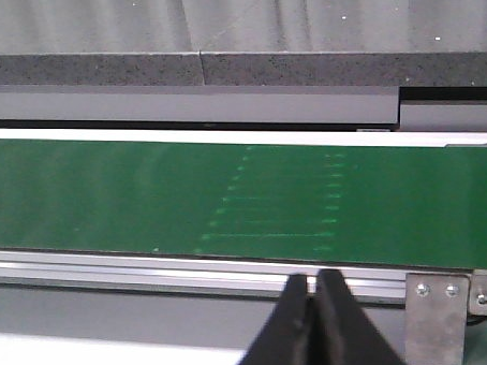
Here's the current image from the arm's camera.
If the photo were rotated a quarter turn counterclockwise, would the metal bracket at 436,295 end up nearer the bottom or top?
Top.
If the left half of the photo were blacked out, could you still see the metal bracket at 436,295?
Yes.
